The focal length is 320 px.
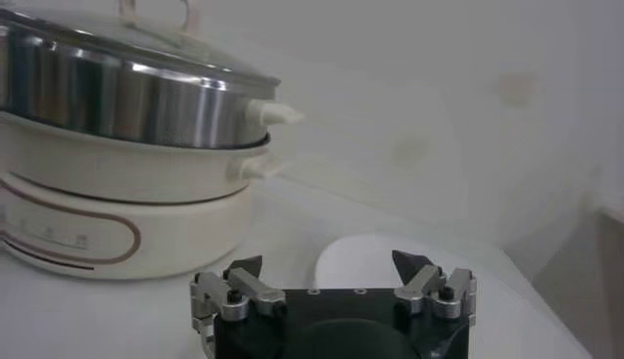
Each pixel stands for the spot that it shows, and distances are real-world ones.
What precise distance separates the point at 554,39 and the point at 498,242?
15.89 inches

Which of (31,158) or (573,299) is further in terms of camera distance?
(573,299)

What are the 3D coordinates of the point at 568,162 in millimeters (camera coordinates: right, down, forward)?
(494, -41, 625)

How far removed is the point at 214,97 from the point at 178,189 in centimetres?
9.0

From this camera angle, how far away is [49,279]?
0.993 feet

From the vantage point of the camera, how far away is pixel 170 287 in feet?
1.092

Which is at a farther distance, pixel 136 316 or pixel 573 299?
pixel 573 299

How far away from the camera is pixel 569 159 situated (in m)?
0.623

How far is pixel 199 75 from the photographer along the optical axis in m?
0.268

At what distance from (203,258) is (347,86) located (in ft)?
1.522

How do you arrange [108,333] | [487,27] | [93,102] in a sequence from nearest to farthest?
[93,102] → [108,333] → [487,27]

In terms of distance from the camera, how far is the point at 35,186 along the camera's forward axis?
270 millimetres

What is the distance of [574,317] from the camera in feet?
2.295

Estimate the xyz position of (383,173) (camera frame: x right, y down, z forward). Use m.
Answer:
(0.147, -0.022, 0.701)

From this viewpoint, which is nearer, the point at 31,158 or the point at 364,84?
the point at 31,158

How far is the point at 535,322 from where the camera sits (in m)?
0.417

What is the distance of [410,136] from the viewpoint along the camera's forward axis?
66.9 cm

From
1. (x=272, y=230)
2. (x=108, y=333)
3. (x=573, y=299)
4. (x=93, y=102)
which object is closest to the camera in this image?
(x=93, y=102)

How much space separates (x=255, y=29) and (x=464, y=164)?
0.516 meters

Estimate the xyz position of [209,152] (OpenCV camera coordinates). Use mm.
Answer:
(-97, -28, 294)

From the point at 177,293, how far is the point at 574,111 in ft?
2.382

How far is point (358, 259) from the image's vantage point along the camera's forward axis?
0.459 m

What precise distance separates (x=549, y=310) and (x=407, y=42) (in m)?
0.521
